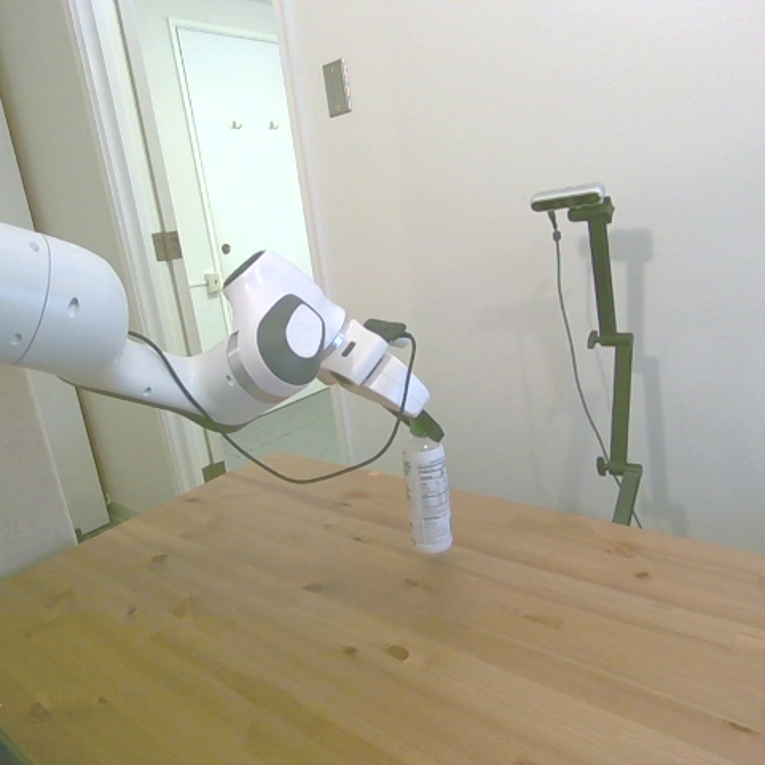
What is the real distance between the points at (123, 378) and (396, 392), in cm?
29.7
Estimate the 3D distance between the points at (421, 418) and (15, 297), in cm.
51.4
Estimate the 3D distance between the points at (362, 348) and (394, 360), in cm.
4.0
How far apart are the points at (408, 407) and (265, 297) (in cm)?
20.8
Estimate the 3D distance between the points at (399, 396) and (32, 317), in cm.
39.6
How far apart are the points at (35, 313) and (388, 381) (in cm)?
37.9
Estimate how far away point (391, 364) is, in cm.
73.4
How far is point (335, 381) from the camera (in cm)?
76.9
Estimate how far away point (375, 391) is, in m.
0.730
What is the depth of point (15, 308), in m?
0.463
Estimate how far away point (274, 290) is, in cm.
70.1
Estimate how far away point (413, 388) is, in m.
0.743
